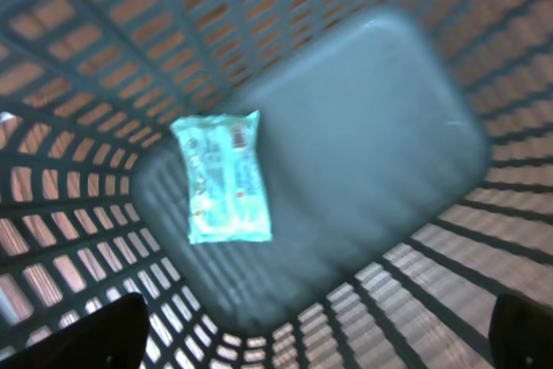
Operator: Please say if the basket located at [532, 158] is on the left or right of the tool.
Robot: Right.
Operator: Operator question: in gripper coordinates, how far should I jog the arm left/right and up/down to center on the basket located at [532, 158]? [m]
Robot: 0.20 m right; 0.04 m down.
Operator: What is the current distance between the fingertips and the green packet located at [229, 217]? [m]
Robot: 0.26 m.
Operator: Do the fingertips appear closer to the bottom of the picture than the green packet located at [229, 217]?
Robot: Yes.
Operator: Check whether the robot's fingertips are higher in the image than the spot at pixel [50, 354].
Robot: Yes.
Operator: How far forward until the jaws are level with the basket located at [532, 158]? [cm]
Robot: 22 cm.
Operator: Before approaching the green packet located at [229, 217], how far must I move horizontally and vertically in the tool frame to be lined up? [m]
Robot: 0.08 m left; 0.10 m down.
